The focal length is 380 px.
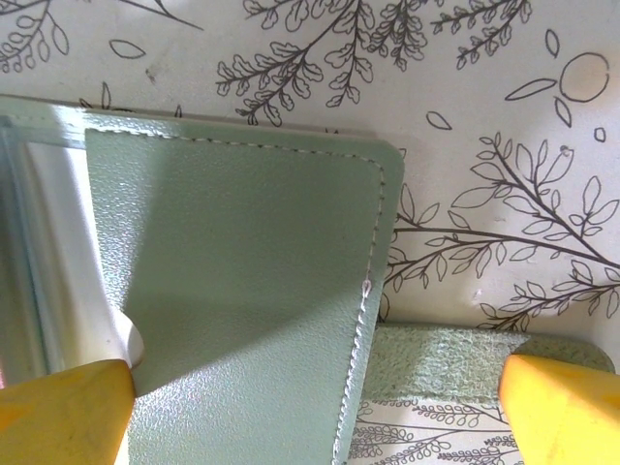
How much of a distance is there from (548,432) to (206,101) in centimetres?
9.5

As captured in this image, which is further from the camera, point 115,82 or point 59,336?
point 59,336

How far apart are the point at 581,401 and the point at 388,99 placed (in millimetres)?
65

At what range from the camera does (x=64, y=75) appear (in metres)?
0.073

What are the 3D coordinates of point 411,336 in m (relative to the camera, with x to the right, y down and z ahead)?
(0.024, 0.025, 0.091)

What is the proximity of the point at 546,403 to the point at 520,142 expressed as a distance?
53mm

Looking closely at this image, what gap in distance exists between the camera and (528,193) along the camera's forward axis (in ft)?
0.258

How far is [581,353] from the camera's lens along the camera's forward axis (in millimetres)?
90

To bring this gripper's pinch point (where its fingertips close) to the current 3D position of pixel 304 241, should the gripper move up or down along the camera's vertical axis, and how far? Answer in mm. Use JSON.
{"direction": "up", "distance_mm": 34}

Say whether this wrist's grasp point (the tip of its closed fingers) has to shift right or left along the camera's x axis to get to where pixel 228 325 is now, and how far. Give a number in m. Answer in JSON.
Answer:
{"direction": "left", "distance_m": 0.020}

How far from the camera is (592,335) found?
9.0cm

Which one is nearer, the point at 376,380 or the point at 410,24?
the point at 410,24

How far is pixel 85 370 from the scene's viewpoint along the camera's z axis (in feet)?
0.273

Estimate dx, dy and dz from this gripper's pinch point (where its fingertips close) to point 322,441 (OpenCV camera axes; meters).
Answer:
(0.001, 0.016, 0.000)

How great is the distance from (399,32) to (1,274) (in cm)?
10.0

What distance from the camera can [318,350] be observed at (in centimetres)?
8.3

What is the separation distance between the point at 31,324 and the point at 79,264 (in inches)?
0.88

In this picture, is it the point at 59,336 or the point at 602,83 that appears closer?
the point at 602,83

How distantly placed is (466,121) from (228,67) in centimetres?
4.7

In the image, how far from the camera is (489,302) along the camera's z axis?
0.087m

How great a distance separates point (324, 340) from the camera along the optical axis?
0.270 feet

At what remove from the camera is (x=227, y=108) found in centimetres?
7.4

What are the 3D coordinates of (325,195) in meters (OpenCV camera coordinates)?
(0.002, -0.007, 0.071)

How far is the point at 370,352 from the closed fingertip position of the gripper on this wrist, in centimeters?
1.4

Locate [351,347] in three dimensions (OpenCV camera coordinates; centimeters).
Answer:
(0.8, 2.5, 8.3)
